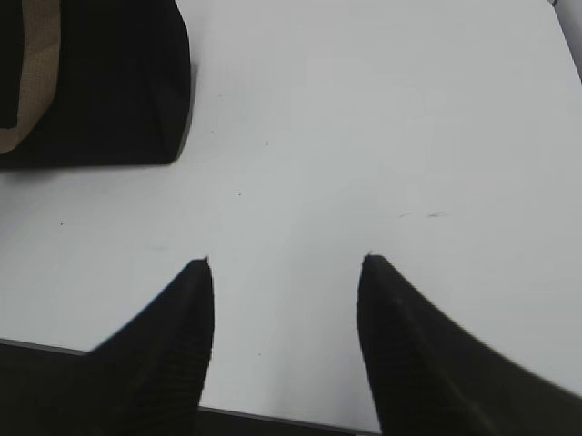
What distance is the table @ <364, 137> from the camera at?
Around 42.1 centimeters.
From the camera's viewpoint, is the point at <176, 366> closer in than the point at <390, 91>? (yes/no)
Yes.
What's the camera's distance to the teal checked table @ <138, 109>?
Can't see any teal checked table.
